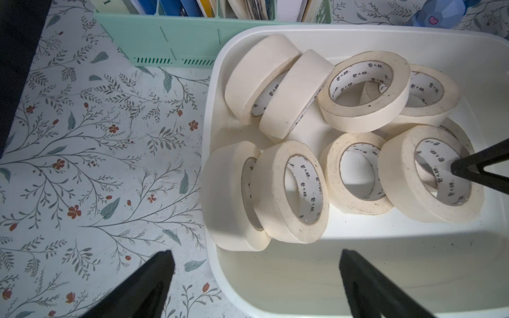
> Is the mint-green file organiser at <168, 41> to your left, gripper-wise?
Yes
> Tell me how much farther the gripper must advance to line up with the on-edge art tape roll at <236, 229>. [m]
Roughly 0.054 meters
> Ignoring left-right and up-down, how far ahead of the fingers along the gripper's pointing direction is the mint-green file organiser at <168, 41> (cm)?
Roughly 25.2 centimeters
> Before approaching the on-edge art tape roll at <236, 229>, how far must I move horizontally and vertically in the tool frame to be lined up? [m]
Left 0.016 meters / down 0.038 meters
